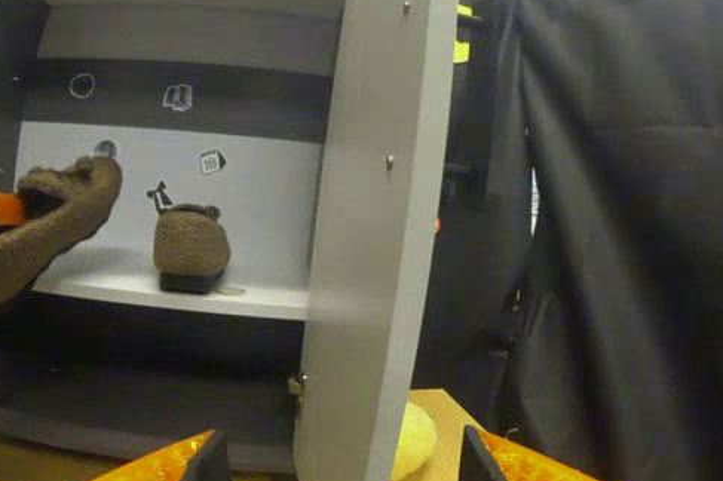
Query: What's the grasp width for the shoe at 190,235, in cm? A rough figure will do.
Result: around 8cm
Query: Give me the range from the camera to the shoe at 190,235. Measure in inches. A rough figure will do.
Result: around 17in
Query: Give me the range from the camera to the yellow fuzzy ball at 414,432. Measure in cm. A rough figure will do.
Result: around 71cm
